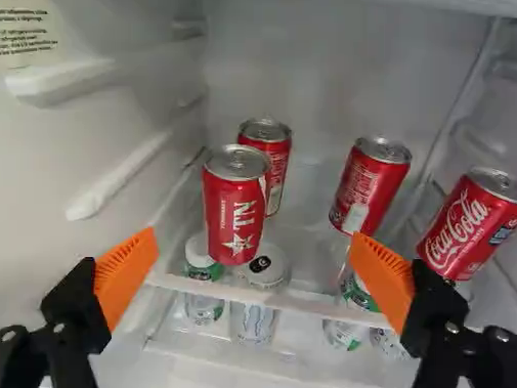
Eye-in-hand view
Q: The red soda can near (237, 170) — how long is it? Give it in cm.
A: Approx. 11.2 cm
Q: For my lab report, what is the width of the red soda can near (237, 170)? Give it in cm.
A: Approx. 5.0 cm
Q: Say the depth of the red soda can near (237, 170). Give it in cm.
A: Approx. 19.2 cm
Q: Depth of the fridge from the viewer? Give it in cm.
A: Approx. 15.6 cm
